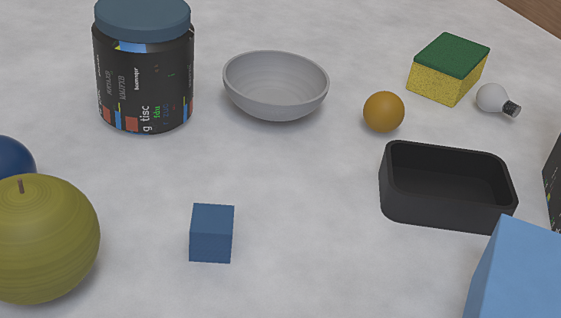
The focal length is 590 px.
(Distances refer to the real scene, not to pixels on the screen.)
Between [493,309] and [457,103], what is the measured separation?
1.116ft

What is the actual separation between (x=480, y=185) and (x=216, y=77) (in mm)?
286

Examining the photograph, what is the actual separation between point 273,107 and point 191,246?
0.556 ft

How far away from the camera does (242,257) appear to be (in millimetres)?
427

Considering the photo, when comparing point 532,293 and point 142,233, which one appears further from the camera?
point 142,233

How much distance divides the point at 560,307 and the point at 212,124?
0.334m

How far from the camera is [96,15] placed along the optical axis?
1.565 ft

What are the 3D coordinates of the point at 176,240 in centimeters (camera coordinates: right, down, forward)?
(-7.6, 6.0, 43.4)

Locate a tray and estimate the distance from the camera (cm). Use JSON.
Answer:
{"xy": [447, 182], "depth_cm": 51.9}

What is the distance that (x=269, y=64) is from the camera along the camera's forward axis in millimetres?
611

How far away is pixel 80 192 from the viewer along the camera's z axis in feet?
1.226

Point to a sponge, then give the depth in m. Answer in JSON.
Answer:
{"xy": [447, 68], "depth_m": 0.607}

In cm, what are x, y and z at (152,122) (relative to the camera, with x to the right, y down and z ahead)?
(-11.2, -3.2, 51.6)

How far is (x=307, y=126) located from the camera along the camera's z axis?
22.40 inches

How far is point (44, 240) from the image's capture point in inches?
13.25

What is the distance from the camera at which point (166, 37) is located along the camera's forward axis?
0.477 metres

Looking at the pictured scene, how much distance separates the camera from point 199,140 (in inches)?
20.98

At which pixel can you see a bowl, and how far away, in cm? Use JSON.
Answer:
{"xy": [275, 84], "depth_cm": 61.1}
